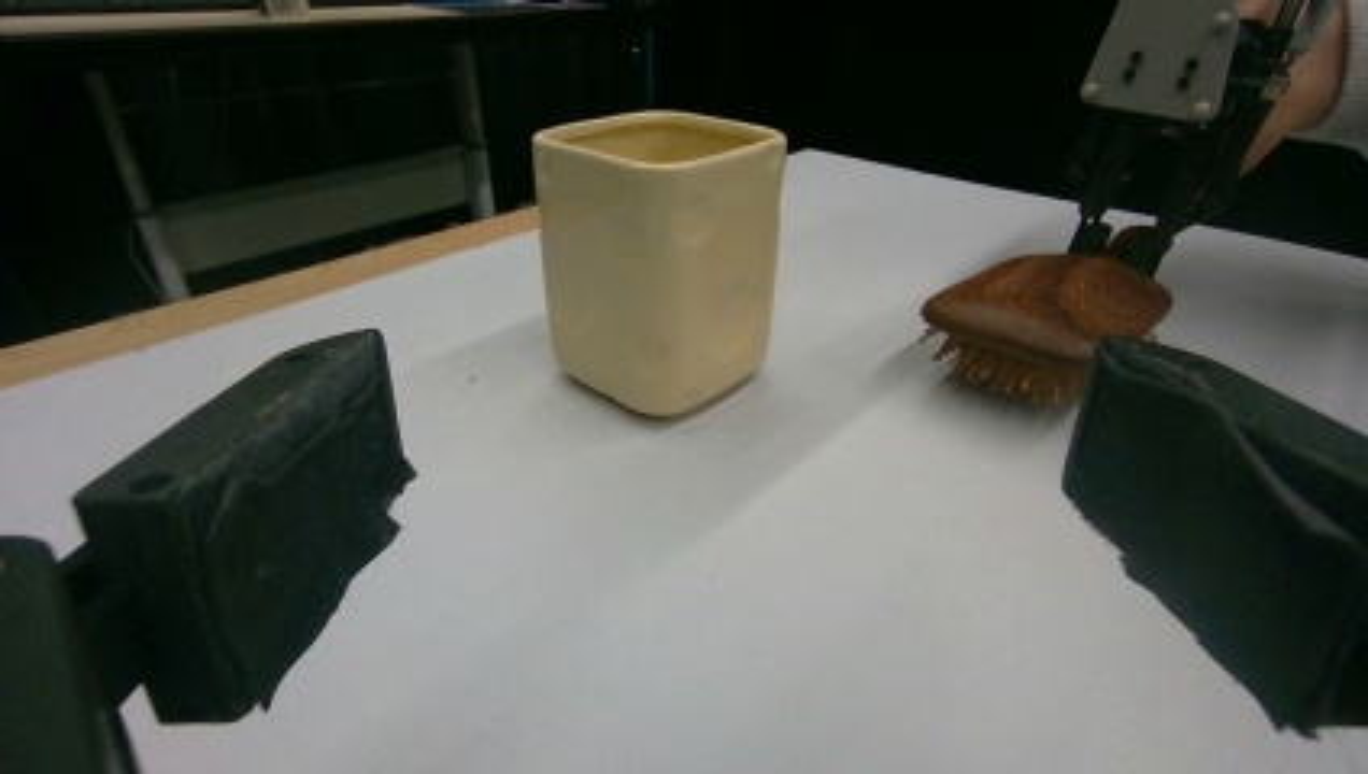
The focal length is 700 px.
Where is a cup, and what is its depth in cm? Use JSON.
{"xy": [656, 178], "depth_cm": 24.1}
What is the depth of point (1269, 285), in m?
0.444
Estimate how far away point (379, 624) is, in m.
0.210
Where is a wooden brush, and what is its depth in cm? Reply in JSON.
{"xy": [1024, 317], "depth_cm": 30.7}
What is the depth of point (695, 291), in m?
0.268
